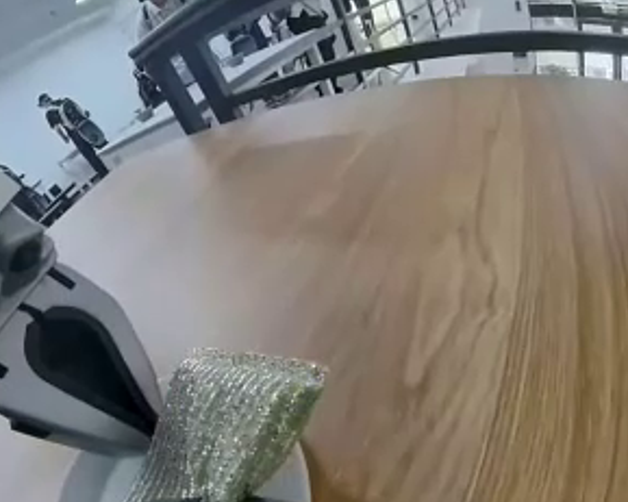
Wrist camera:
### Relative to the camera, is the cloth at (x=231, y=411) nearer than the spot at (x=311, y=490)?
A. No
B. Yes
B

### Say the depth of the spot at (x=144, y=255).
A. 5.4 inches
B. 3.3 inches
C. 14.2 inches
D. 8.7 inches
C

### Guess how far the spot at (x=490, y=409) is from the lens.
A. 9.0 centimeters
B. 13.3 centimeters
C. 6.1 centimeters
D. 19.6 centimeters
B

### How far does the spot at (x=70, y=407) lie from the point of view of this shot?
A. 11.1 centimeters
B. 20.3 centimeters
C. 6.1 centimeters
A

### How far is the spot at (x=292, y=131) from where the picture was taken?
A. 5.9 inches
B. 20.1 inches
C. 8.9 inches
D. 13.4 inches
B

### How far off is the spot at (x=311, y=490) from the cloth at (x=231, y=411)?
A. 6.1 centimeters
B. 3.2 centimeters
A

